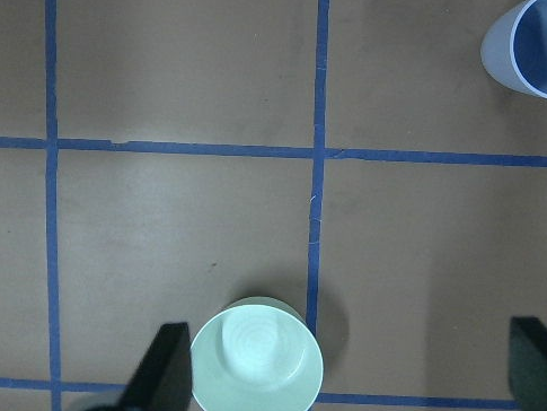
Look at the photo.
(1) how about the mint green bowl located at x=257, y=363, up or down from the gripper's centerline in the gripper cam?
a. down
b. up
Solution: a
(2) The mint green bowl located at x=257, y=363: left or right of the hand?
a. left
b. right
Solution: a
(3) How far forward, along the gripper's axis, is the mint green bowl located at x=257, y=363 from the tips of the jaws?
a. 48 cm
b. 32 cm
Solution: b
